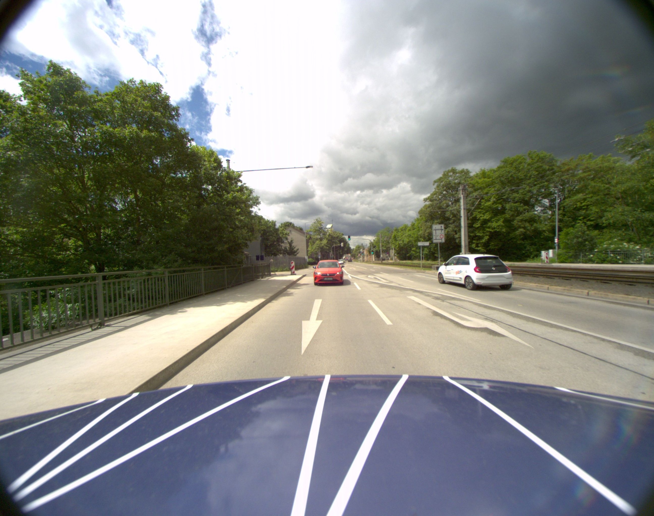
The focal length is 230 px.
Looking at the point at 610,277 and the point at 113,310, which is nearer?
the point at 113,310

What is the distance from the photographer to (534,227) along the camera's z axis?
33.2m

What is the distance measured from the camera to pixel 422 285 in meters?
12.6

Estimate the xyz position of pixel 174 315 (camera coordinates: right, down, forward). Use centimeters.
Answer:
(-444, 159, 664)

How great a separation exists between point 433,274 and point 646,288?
1114 cm

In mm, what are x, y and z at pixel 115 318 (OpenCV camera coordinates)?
(-6033, 1657, 6528)

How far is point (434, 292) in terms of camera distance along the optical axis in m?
10.2

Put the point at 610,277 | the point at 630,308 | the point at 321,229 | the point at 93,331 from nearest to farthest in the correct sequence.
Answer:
1. the point at 93,331
2. the point at 630,308
3. the point at 610,277
4. the point at 321,229

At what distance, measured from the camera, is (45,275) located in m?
8.08

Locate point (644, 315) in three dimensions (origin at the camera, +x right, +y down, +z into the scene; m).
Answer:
(8.02, 1.38, 5.83)

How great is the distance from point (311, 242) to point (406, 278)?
53119 millimetres

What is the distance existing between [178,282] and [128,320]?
7.19ft

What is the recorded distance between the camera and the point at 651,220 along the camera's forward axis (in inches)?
738

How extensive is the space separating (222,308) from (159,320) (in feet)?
5.49

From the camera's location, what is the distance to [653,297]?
7.00 m

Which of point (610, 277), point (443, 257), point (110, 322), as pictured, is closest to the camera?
point (110, 322)

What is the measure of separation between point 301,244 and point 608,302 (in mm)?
66610

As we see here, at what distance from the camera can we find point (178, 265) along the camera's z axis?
1039 centimetres

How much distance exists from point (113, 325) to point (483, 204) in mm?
43751

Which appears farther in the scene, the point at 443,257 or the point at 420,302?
the point at 443,257

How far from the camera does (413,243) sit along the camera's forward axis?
66.0 metres

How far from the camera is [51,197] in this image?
7289 mm

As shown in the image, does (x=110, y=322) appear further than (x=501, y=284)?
No
